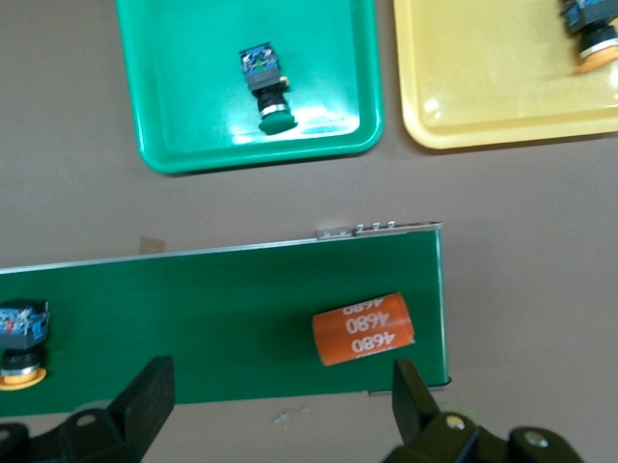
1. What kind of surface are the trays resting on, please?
The trays are resting on a plain, greyish-brown surface.
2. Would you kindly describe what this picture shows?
The picture shows a green tray and a yellow tray holding push-button parts, with a long green strip below them carrying another such part and an orange cylinder with white digits, and dark gripper fingers at the bottom edge.
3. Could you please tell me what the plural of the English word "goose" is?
The plural of "goose" is "geese".
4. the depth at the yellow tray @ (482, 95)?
The camera is 15.0 inches from the yellow tray @ (482, 95).
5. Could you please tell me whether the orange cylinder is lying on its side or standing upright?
The orange cylinder is lying on its side.
